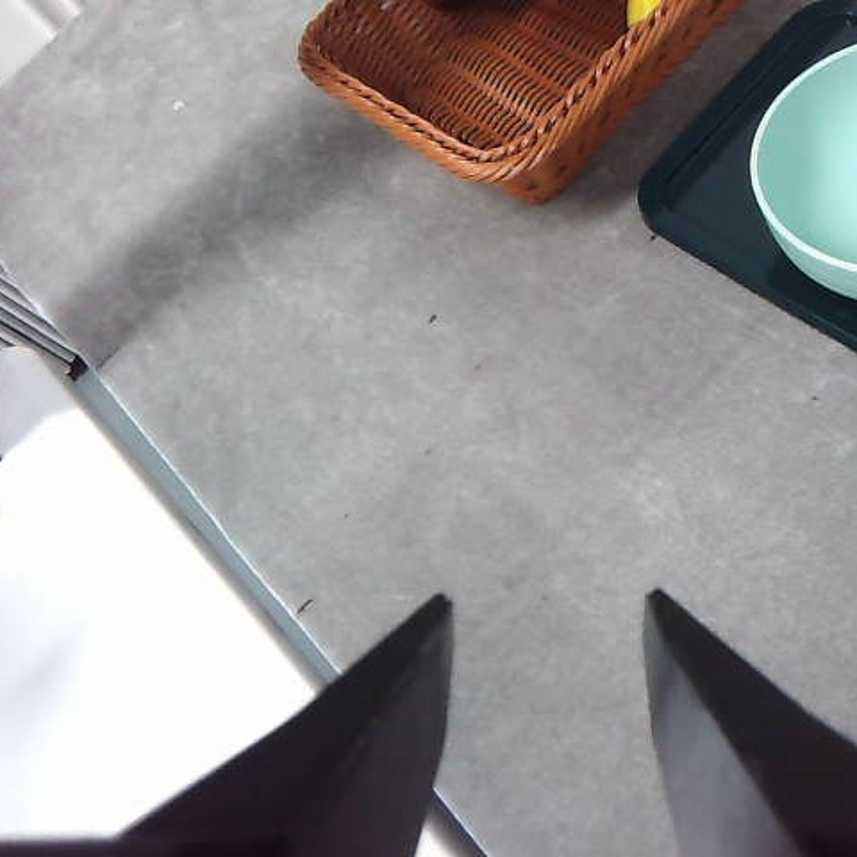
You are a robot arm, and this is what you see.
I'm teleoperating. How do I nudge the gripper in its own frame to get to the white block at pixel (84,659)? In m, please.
left 0.23, down 0.18, forward 0.23
